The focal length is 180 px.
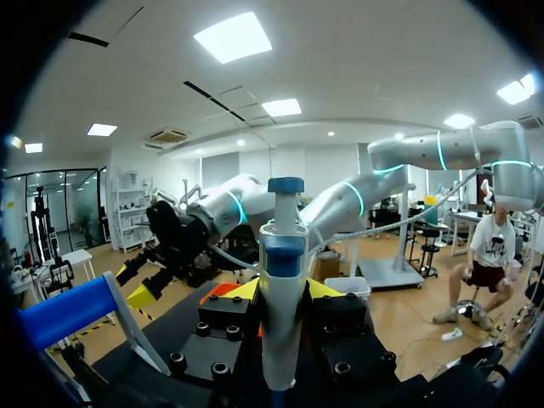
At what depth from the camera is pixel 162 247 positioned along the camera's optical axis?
0.25m

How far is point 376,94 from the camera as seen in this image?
6.657 feet

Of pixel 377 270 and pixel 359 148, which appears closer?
pixel 377 270

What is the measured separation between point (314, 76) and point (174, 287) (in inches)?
129.56

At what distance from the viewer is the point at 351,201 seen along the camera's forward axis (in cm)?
41.8

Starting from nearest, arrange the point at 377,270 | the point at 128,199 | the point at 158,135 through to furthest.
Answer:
the point at 377,270
the point at 158,135
the point at 128,199

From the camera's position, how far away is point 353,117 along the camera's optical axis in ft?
10.15

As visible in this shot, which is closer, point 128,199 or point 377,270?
point 377,270

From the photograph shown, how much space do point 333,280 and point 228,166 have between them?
518.9cm

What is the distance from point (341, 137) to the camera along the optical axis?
13.745ft

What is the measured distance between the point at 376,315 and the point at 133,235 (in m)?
4.97

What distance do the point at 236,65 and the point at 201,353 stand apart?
227.1 centimetres

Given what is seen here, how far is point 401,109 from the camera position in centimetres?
228.1

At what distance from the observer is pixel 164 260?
239 millimetres

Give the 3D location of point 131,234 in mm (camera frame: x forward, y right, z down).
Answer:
(3279, -3636, 527)

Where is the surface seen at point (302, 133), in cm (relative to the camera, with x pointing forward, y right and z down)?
(399.6, 52.5, -190.0)

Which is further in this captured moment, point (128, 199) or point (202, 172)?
point (202, 172)

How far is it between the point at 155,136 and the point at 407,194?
4.77m

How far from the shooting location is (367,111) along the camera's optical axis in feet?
8.90

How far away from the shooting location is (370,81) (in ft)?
5.59

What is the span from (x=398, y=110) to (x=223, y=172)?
211.42 inches

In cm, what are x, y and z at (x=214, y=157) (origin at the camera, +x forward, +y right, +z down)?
(583.9, -229.8, -192.8)

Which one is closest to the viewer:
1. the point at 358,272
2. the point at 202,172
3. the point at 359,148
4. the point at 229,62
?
the point at 229,62
